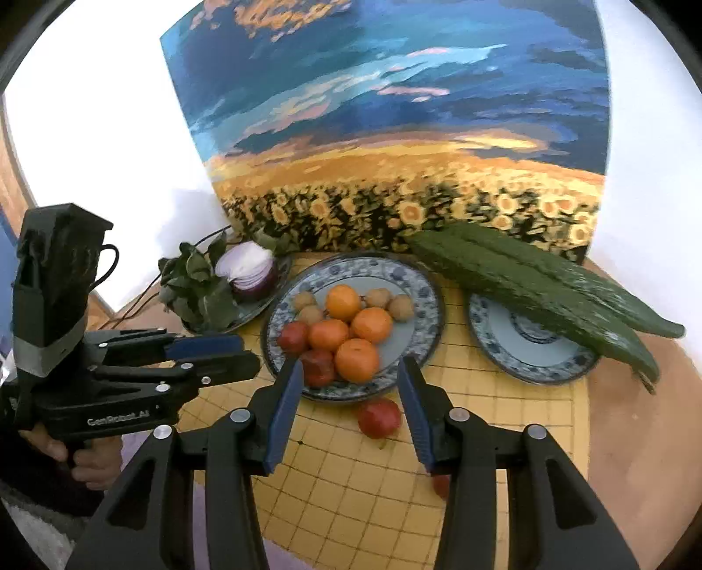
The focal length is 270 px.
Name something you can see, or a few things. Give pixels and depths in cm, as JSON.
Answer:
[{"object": "yellow grid mat", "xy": [364, 491], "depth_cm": 15.1}, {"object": "cucumber plate", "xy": [533, 351], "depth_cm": 18.5}, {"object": "round blue-patterned ceramic plate", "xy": [421, 281], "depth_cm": 25.7}, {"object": "fruit plate", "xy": [428, 303], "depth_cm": 23.9}]

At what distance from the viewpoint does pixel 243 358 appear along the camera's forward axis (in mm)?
152

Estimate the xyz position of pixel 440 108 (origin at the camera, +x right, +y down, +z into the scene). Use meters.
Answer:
(0.078, -0.163, 0.187)

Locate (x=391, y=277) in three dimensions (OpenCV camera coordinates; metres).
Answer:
(0.041, -0.017, 0.279)

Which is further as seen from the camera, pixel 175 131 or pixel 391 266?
pixel 175 131

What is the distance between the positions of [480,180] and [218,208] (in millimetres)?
419

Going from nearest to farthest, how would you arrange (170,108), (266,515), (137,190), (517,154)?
(266,515)
(517,154)
(170,108)
(137,190)

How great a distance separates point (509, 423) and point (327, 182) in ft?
0.954

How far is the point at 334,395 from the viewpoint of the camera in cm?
20.0

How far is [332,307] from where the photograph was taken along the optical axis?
240 millimetres

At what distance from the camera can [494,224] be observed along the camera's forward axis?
0.820 ft

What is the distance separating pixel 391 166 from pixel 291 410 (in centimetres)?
23.9

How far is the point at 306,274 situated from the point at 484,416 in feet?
0.751

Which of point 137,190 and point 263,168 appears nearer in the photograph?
point 263,168

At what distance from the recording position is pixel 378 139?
22.9 cm

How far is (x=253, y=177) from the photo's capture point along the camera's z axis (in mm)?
306

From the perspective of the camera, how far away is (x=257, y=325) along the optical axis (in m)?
0.290

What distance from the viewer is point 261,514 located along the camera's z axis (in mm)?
147
